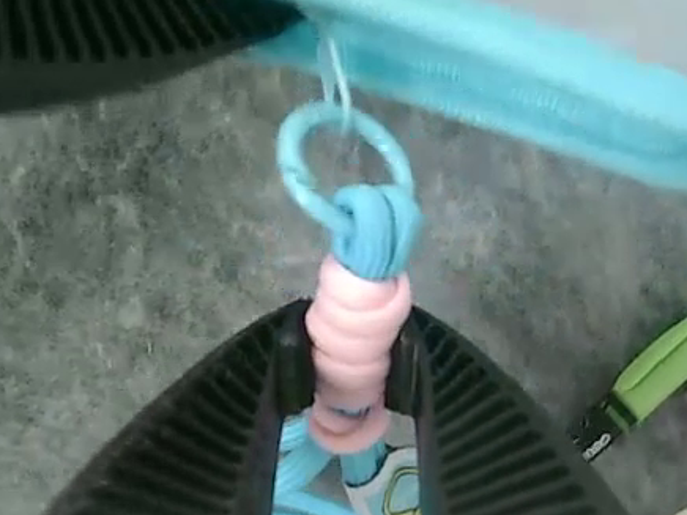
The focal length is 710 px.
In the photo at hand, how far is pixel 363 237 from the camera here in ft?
0.392

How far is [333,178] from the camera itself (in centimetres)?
20.0

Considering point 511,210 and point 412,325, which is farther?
point 511,210

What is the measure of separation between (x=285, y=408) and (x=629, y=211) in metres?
0.134

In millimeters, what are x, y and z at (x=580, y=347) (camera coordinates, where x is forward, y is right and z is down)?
(210, 70, 26)

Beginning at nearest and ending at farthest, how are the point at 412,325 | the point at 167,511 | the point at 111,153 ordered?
the point at 167,511
the point at 412,325
the point at 111,153

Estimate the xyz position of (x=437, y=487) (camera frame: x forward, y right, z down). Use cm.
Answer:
(9.2, 1.2, 2.9)

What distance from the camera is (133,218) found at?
0.648ft

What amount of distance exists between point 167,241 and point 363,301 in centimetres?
9.2

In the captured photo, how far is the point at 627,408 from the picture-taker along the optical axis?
203 millimetres

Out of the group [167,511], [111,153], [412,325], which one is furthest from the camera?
[111,153]

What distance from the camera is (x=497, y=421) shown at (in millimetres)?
101

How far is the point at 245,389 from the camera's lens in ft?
0.355

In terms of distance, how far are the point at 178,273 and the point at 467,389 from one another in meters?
0.112

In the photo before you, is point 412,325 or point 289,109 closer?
point 412,325

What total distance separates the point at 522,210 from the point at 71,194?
0.410 ft

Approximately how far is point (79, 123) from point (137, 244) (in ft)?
0.118

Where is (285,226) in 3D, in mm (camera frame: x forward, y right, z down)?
(200, -16, -9)

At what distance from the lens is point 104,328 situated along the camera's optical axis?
201 mm

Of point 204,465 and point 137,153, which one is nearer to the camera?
point 204,465

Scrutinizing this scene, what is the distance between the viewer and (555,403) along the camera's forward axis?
0.211m

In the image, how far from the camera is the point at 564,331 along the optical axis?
0.209 meters
